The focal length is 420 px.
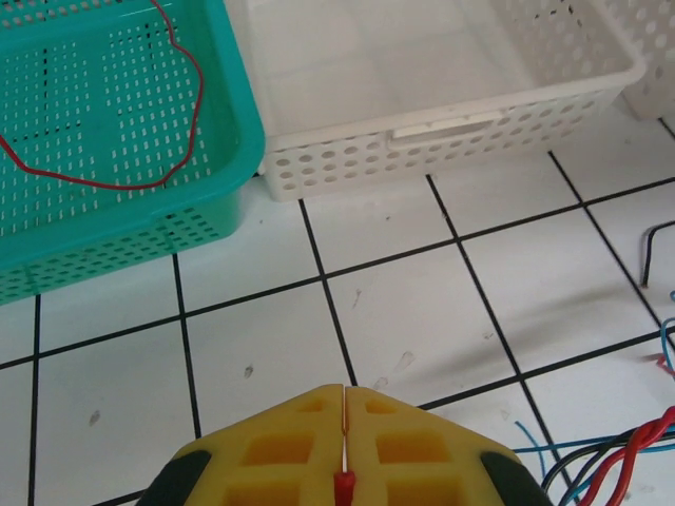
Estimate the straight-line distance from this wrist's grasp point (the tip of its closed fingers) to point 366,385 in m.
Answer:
0.173

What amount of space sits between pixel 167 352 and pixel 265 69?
0.259 metres

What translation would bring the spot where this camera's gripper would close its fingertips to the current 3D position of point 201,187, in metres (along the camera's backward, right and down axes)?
(-0.107, -0.066, -0.067)

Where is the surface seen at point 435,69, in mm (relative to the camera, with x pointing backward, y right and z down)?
(-367, 88, -165)

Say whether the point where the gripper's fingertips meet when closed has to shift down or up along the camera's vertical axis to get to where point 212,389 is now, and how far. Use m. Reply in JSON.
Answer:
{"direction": "down", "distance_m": 0.050}

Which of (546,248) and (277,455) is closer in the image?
(277,455)

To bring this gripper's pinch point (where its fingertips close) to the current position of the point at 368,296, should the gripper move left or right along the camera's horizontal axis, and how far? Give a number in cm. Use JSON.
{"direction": "right", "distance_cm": 2.1}

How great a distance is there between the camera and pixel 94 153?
1.131 ft

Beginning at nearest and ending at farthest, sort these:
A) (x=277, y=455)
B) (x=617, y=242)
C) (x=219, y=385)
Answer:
(x=277, y=455)
(x=219, y=385)
(x=617, y=242)

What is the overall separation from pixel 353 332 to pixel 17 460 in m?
0.218

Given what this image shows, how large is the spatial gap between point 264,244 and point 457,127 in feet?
0.505

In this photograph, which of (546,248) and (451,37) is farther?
(451,37)

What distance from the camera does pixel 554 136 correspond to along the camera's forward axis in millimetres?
306

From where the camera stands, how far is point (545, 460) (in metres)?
0.237

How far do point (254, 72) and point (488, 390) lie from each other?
322mm

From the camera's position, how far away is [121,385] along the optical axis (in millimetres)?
266

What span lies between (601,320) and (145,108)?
1.289 ft

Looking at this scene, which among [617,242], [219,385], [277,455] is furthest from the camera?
[617,242]

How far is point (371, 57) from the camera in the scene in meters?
0.376

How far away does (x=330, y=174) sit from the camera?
29.0cm

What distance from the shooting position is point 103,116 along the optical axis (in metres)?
0.362

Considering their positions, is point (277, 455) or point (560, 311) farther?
point (560, 311)

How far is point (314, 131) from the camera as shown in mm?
241

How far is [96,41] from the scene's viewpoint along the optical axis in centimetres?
40.3

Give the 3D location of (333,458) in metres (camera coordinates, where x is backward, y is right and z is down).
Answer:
(-0.063, 0.000, 0.031)

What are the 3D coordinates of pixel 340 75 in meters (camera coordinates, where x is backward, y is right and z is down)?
(-0.368, 0.004, -0.160)
